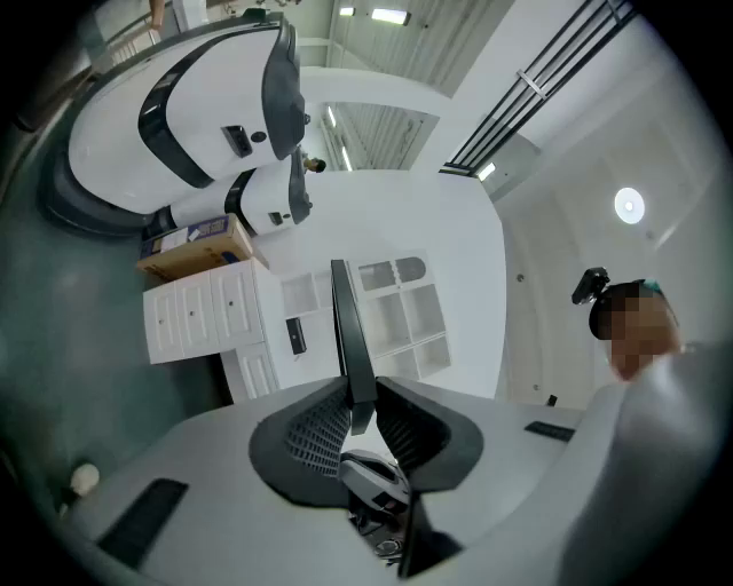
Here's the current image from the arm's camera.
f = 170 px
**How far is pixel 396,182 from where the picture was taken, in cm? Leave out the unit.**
175

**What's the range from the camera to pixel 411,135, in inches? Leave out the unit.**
71

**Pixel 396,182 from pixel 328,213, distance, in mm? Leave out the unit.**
909

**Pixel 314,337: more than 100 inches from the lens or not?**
no

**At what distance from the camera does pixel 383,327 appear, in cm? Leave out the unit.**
138

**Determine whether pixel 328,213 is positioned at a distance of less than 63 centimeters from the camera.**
no

